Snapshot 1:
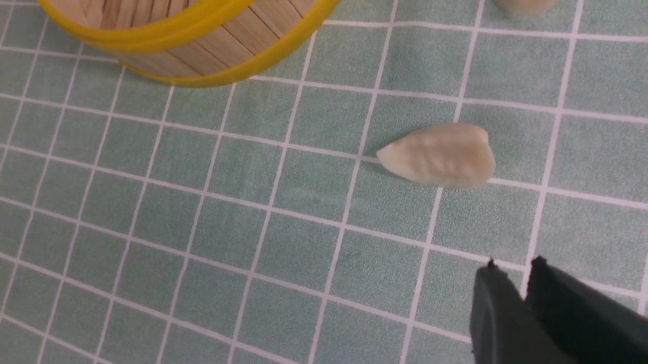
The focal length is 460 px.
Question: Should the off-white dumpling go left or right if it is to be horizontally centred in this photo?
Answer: left

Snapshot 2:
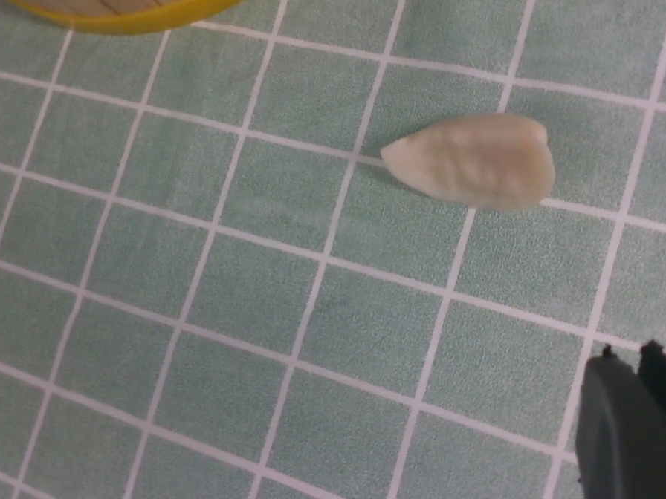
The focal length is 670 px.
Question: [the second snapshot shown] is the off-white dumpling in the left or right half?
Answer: right

